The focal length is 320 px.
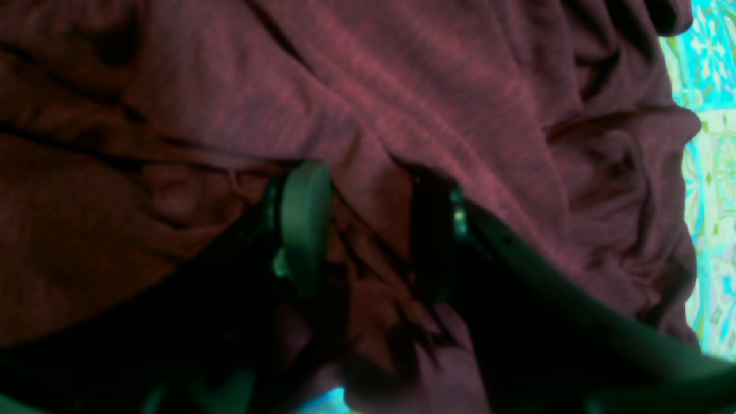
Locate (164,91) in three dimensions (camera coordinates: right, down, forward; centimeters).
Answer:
(-5.8, -3.3, 8.9)

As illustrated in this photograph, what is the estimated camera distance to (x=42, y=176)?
8.4 centimetres

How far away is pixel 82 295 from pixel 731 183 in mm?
345

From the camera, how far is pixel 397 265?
107 millimetres

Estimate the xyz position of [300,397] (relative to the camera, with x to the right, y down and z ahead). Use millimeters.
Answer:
(-21, 60, 99)

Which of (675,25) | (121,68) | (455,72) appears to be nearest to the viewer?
(121,68)

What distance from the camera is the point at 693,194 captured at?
0.192 m

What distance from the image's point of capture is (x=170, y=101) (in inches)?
3.54

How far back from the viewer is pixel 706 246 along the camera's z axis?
19.6 centimetres

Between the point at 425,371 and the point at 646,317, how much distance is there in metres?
0.122

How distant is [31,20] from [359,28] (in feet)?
0.297

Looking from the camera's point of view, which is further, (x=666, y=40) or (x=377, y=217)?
(x=666, y=40)

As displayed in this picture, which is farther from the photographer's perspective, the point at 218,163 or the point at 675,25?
the point at 675,25

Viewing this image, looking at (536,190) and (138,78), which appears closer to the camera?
(138,78)

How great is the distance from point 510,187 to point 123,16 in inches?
5.41

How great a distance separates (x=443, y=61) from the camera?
0.112 m

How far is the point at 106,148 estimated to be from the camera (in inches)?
3.48

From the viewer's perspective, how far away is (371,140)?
0.341ft

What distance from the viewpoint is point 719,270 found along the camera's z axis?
0.655 ft

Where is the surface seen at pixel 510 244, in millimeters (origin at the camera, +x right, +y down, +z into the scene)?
(33, 9, 73)

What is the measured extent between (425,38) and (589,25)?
8.7 cm

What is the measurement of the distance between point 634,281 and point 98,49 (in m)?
0.222

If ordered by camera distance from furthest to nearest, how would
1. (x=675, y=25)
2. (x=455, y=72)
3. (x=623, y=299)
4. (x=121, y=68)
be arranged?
(x=675, y=25) > (x=623, y=299) > (x=455, y=72) > (x=121, y=68)
